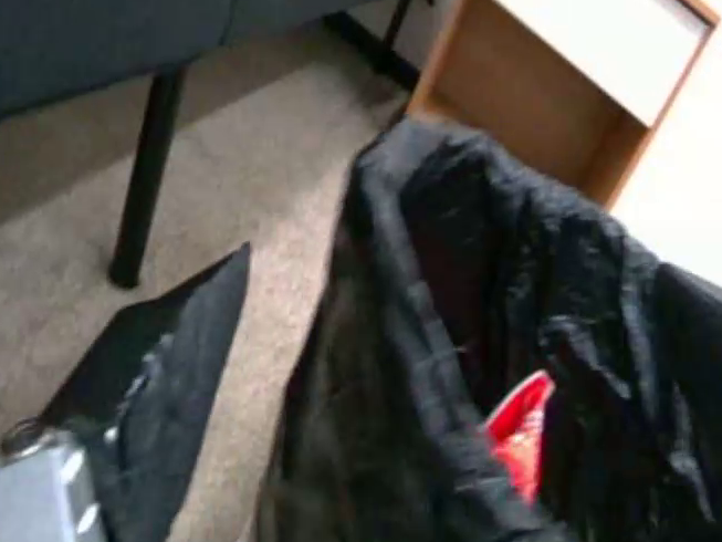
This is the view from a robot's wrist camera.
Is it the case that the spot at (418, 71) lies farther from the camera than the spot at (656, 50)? yes
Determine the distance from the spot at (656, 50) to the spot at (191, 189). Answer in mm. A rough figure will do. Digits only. 744
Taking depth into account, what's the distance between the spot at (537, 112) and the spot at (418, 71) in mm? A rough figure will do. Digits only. 311
